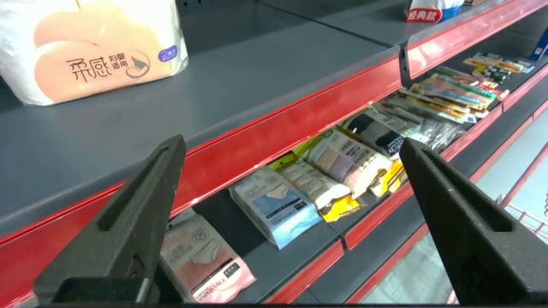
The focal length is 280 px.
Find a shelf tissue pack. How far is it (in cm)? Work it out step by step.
Position in the image: (278, 208)
Opposite edges: (253, 222), (294, 187)
Apparent size = √((294 - 253)² + (222 - 187)²) = 54 px
True size ≈ 12.6 cm
Distance = focal length · true size / apparent size = 280 · 12.6 / 54 = 65.3 cm
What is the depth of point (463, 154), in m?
1.332
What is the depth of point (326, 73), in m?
0.290
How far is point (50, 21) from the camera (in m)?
0.221
